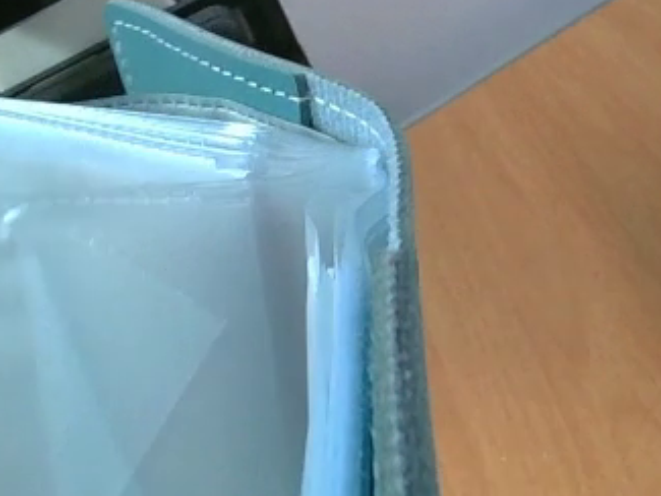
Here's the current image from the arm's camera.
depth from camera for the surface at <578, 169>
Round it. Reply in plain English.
In this image, the depth of the surface at <578, 169> is roughly 0.56 m.

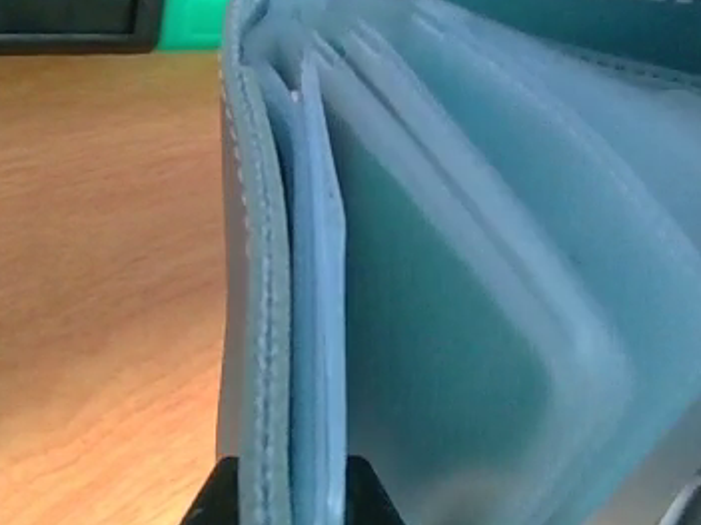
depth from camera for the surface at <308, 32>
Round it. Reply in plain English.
In this image, the depth of the surface at <308, 32> is roughly 0.09 m.

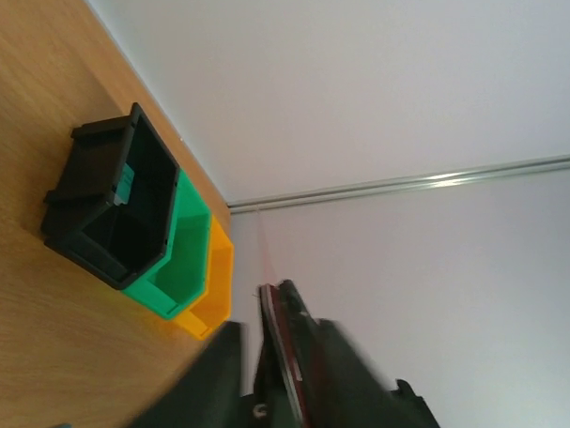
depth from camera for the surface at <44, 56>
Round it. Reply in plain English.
In this image, the depth of the surface at <44, 56> is roughly 0.39 m.

